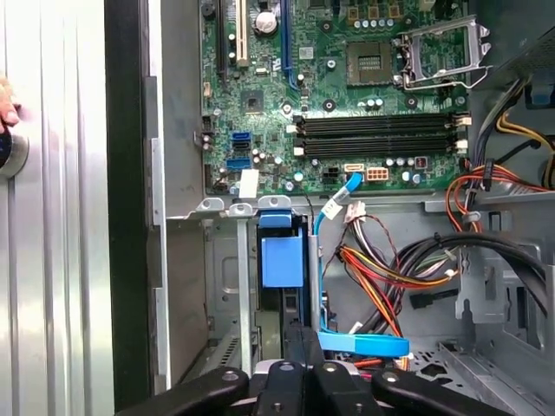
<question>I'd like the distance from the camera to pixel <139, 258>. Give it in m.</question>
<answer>0.172 m</answer>
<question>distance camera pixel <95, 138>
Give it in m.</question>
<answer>0.361 m</answer>
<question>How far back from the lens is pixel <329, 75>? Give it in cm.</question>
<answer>32.7 cm</answer>
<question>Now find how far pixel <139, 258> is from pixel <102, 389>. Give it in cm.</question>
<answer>27.4 cm</answer>
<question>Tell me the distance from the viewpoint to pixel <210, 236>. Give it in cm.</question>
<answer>34.8 cm</answer>
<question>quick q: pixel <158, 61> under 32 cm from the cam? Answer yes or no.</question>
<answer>yes</answer>
